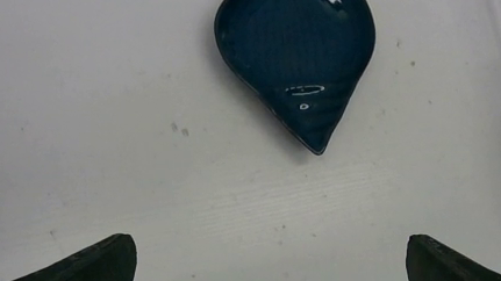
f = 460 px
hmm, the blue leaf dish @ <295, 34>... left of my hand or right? Right.
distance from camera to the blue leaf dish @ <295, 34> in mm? 431 millimetres.
